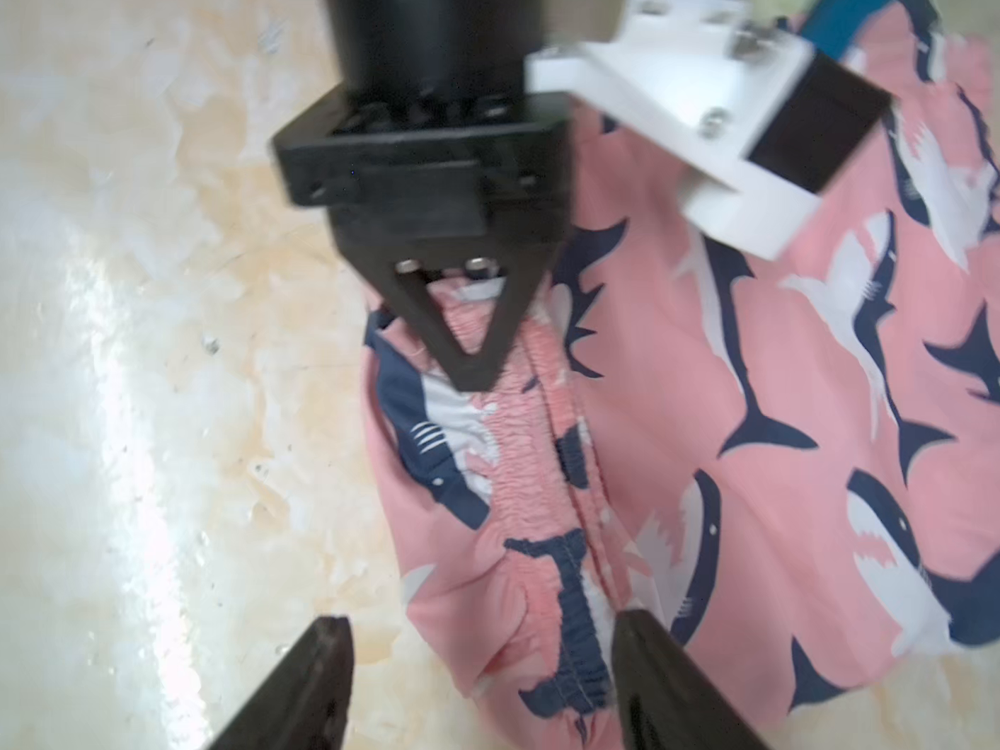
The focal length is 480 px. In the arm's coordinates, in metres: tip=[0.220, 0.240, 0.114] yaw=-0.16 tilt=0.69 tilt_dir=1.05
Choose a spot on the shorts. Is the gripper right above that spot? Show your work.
Shorts: at (824, 442)
Where the gripper would land: (408, 566)
Gap right in the image ≈ 0.206 m
Gap up in the image ≈ 0.049 m
Image right, in the arm's axes = (cos(yaw), sin(yaw)) = (cos(-0.16), sin(-0.16)) = (0.987, -0.159)
Image up, in the arm's axes = (-sin(yaw), cos(yaw)) = (0.159, 0.987)
Move = gap right · image right + gap up · image up = 0.206 · (0.987, -0.159) + 0.049 · (0.159, 0.987) = (0.211, 0.016) m
New position = tip + move = (0.220, 0.240) + (0.211, 0.016) = (0.431, 0.256) m
Length of the move = √(0.211² + 0.016²) = 0.212 m
Lined up (within 0.02 m)? 0.212 ≥ 0.02, so no
